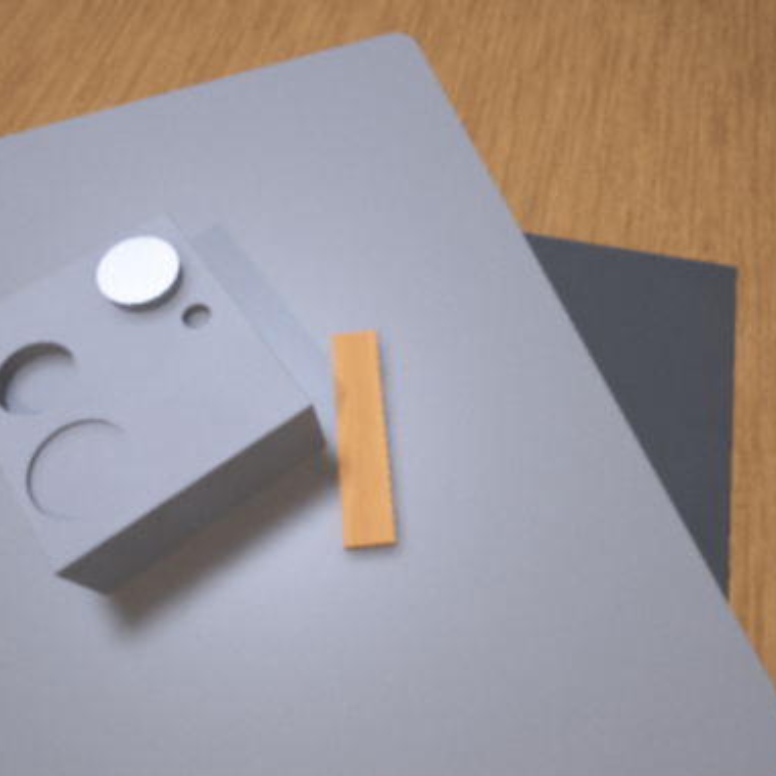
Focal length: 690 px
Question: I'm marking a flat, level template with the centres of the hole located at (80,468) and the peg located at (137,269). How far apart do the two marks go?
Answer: roughly 4 in

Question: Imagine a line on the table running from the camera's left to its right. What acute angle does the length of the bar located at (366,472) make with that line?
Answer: roughly 85 degrees

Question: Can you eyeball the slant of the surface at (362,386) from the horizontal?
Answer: roughly 0 degrees

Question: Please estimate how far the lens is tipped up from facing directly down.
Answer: roughly 26 degrees

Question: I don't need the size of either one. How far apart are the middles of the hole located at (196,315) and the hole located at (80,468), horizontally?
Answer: roughly 4 in

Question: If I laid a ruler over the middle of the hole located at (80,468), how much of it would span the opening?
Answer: roughly 2 in

